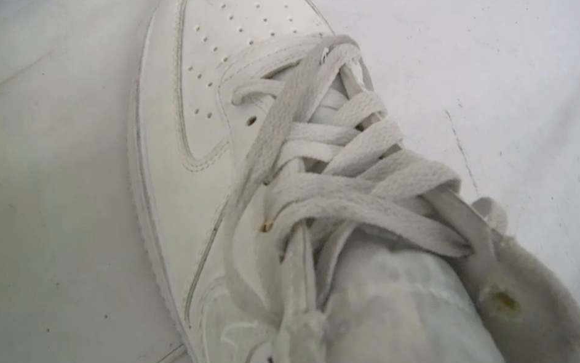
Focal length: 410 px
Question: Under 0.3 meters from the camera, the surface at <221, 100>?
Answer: yes

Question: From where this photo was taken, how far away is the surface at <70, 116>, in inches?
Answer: around 7.2 inches

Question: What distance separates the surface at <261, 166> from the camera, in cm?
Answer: around 10.2 centimeters

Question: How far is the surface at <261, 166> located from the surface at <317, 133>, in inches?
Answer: around 0.7 inches

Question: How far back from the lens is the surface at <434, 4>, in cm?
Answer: around 27.2 centimeters

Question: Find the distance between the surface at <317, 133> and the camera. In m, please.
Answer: around 0.107 meters

